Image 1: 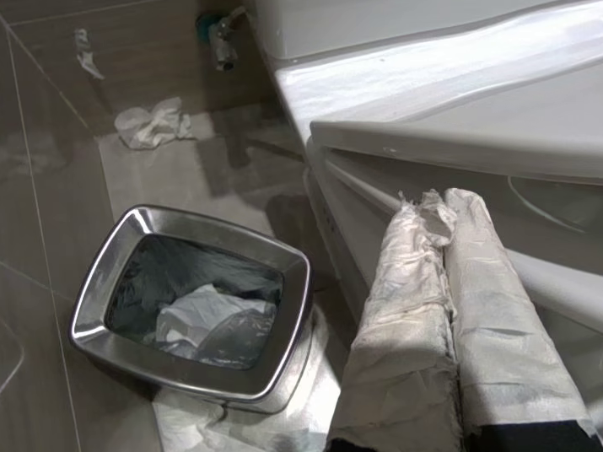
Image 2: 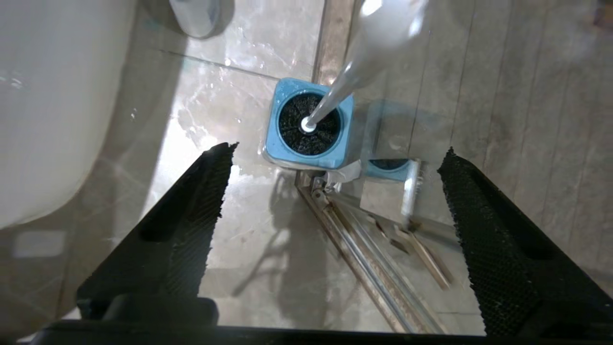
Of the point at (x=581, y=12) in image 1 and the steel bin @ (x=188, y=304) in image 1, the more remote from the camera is the steel bin @ (x=188, y=304) in image 1.
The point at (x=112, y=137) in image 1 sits 101.3 cm from the camera.
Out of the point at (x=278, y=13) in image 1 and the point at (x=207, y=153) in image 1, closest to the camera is the point at (x=278, y=13) in image 1.
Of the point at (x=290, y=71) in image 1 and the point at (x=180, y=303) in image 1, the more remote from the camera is the point at (x=180, y=303) in image 1.
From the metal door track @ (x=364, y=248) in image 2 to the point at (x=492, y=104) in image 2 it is 37.8 cm.
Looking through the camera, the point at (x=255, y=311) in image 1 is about 69.4 cm away.
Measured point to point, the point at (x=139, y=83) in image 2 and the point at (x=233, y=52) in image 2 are 15.9 cm apart.
